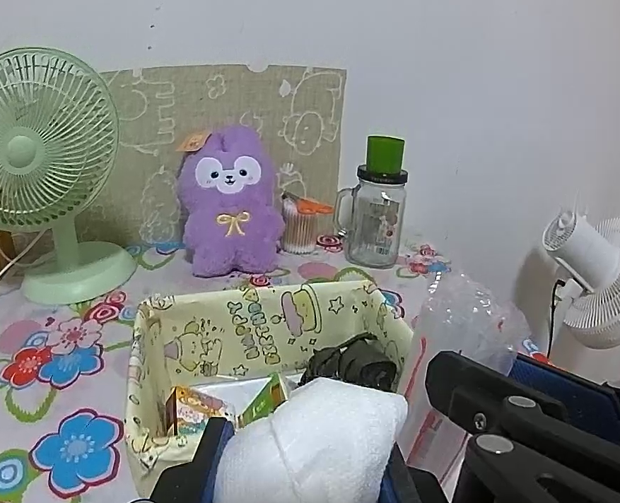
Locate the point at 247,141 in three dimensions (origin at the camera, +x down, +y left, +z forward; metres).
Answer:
(-0.164, 0.090, 0.626)

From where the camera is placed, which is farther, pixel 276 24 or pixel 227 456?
pixel 276 24

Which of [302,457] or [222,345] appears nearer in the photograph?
[302,457]

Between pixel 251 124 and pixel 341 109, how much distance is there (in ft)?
0.474

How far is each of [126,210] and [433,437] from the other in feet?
2.069

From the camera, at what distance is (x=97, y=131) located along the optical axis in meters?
0.419

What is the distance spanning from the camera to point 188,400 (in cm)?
28.7

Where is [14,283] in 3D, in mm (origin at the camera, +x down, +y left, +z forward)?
(32, 434, 534)

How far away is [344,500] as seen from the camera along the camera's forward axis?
2.90 inches

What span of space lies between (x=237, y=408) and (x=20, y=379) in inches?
9.25

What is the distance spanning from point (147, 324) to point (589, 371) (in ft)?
4.405

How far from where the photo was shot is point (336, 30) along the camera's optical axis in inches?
24.55

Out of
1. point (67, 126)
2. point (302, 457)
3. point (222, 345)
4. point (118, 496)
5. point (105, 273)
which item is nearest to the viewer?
point (302, 457)

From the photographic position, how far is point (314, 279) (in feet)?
1.904

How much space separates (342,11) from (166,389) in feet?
1.953

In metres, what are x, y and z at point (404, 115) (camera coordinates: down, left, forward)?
(-0.233, -0.158, 0.702)

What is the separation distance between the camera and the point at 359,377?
0.278m

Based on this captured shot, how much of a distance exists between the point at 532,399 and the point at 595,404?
1.17 inches

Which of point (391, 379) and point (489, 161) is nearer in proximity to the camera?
point (391, 379)

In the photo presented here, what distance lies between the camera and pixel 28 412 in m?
0.316

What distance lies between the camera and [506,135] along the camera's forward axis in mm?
758

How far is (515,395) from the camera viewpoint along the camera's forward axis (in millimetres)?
95

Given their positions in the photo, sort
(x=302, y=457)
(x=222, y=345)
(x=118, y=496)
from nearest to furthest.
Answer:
(x=302, y=457) < (x=118, y=496) < (x=222, y=345)
